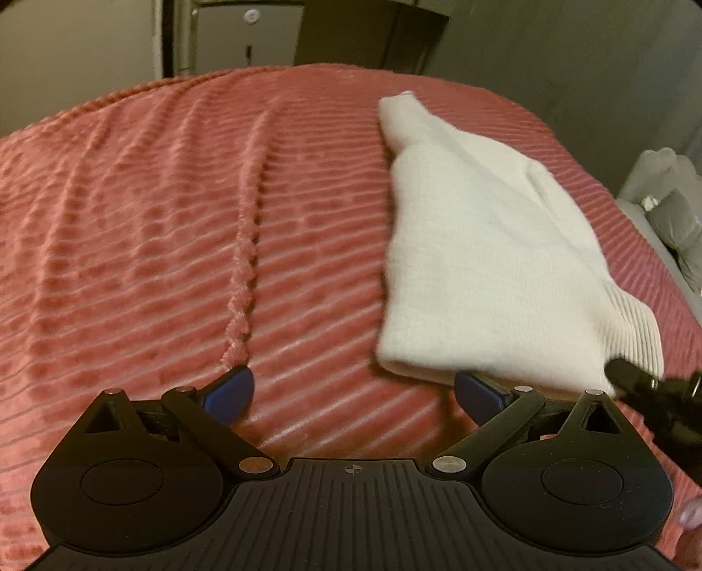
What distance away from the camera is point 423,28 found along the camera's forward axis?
132.0 cm

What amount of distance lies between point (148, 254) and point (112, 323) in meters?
0.05

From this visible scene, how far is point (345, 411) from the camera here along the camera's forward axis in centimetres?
15.0

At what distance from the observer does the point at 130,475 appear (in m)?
0.05

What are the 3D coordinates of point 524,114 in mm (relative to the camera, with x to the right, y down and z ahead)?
(347, -354, 528)

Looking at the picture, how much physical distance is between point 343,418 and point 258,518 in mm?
105

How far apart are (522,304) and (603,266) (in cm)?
13.4

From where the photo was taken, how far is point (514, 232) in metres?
0.18

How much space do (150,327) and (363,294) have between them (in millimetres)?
120

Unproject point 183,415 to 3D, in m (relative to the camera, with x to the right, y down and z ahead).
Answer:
(-0.047, 0.035, 0.077)

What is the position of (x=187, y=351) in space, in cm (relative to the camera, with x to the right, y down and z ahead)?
(-8.2, 3.0, 14.5)

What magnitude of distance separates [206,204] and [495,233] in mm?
179

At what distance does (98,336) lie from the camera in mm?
137

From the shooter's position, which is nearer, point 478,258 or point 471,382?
point 471,382

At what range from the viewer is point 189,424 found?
74 millimetres

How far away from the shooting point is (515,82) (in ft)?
3.43

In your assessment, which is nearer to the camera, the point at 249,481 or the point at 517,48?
the point at 249,481

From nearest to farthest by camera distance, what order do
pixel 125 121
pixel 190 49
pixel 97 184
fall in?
1. pixel 97 184
2. pixel 125 121
3. pixel 190 49

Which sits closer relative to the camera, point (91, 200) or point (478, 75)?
point (91, 200)

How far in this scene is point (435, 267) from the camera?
0.15 m

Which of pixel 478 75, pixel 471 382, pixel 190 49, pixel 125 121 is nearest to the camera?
pixel 471 382

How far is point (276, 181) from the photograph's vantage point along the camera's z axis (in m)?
0.22

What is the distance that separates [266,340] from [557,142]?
66.3cm
